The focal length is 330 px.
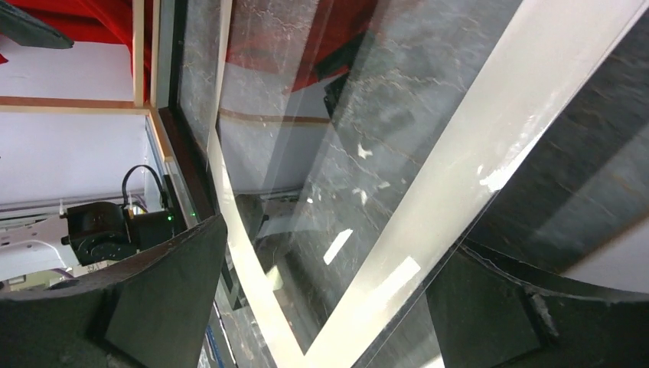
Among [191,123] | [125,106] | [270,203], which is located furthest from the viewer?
[125,106]

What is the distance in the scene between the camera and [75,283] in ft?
0.250

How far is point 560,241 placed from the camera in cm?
10.7

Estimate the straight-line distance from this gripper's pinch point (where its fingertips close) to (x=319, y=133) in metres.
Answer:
0.077

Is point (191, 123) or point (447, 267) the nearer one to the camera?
point (447, 267)

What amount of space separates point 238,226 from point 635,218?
0.274 metres

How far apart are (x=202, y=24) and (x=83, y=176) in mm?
610

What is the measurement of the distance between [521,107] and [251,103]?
225 millimetres

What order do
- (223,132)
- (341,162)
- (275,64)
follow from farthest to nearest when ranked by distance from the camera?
(223,132) > (275,64) > (341,162)

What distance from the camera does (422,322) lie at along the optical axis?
0.158m

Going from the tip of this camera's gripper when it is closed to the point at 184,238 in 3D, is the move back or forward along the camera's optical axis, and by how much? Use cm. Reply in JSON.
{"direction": "back", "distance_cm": 3.8}

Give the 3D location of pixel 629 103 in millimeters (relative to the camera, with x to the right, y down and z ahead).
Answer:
(84, -23, 90)

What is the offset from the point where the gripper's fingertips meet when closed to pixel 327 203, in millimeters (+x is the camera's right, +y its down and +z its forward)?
(4, -5, 61)

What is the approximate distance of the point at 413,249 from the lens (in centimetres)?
13.4

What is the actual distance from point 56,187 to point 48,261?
40.6cm

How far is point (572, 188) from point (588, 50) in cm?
4.1

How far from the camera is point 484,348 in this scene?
0.085 metres

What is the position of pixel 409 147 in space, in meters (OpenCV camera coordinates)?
(0.040, -0.017, 0.153)

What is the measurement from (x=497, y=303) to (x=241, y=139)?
27.0cm

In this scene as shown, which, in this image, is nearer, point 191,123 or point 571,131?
point 571,131

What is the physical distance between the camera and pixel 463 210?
0.380 ft

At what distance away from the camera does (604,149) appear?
0.096 metres

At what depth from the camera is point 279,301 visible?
9.94 inches

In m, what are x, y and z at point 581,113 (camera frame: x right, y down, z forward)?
(0.078, -0.022, 0.099)

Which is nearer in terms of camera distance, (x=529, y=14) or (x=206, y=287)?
(x=529, y=14)

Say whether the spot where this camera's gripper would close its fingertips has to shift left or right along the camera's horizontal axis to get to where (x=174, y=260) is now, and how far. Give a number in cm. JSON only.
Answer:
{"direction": "left", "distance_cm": 4.2}

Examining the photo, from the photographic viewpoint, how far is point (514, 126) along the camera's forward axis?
107 millimetres
